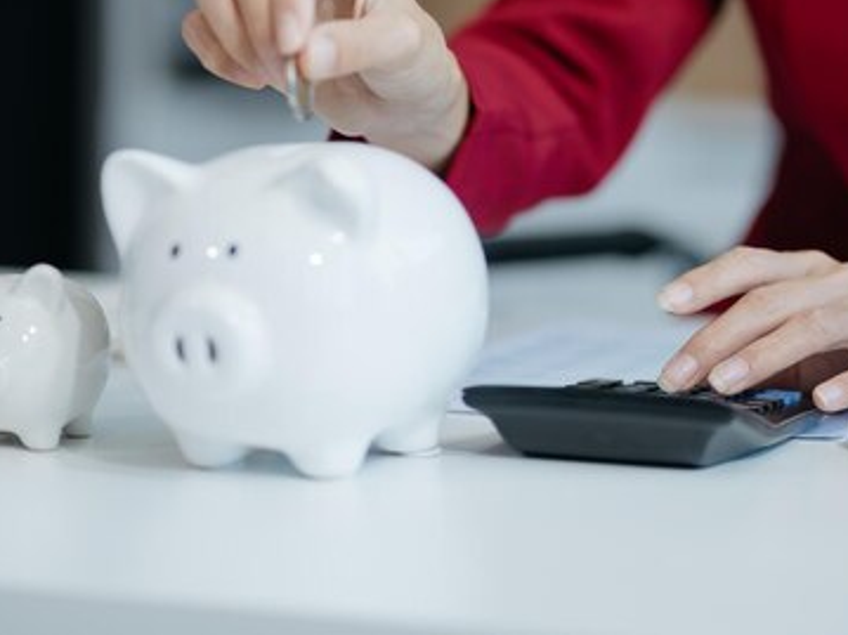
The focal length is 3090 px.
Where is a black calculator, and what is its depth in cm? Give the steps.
Location: (643, 421)
Edge pixels: (464, 397), (813, 426)
Size in pixels = √((813 - 464)² + (426 - 397)²) = 350 px
Physical size ≈ 14.5 cm
Depth = focal length × physical size / size in pixels = 3090 × 14.5 / 350 = 128.0 cm
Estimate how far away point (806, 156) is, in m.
1.968
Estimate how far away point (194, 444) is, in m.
1.251
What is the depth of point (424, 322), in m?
1.240
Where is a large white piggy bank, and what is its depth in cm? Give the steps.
Location: (296, 298)
Edge pixels: (121, 251), (475, 350)
Size in pixels = √((475 - 121)² + (350 - 251)²) = 368 px
Physical size ≈ 14.6 cm
Depth = focal length × physical size / size in pixels = 3090 × 14.6 / 368 = 122.6 cm
